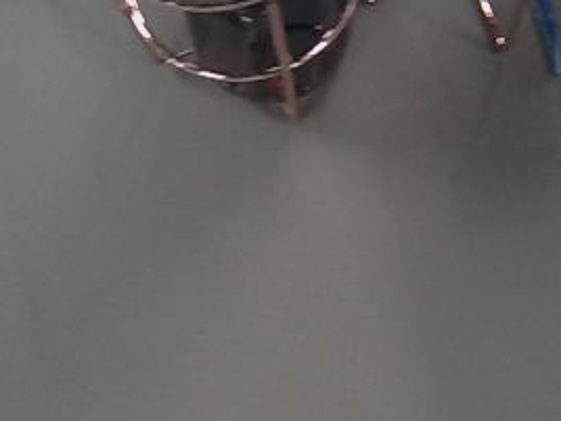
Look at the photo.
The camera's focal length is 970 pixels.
point column 130, row 254 camera distance	15.5 in
point column 17, row 407 z-depth	15.1 in
point column 9, row 227 camera distance	15.9 in
estimated depth of point column 105, row 311	15.3 in
point column 296, row 225 depth from viewpoint	15.3 in
sensor-to-point column 74, row 47 distance	16.5 in
point column 530, row 122 camera depth	15.3 in
